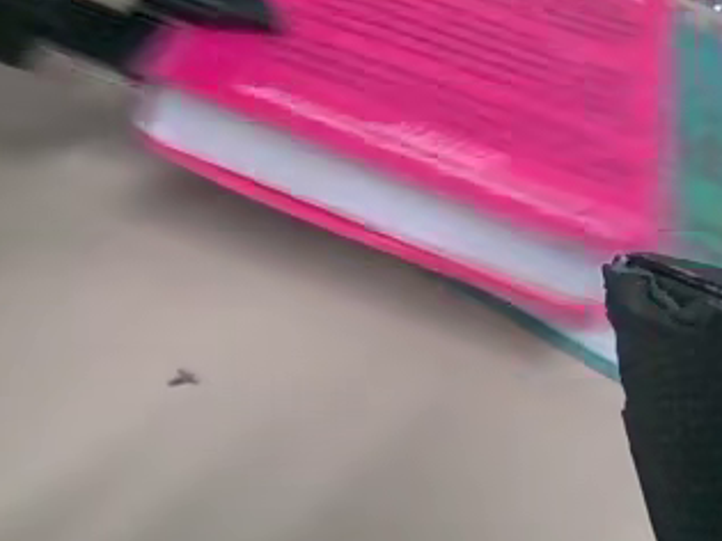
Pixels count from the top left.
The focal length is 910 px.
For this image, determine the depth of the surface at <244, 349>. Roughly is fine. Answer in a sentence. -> Seen from the camera, the surface at <244, 349> lies at a depth of 28 centimetres.
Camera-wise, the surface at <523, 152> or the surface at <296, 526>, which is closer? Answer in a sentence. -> Of the two, the surface at <523, 152> and the surface at <296, 526>, the one nearest the camera is the surface at <296, 526>.
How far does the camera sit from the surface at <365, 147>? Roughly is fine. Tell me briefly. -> The camera depth at the surface at <365, 147> is 26 centimetres.
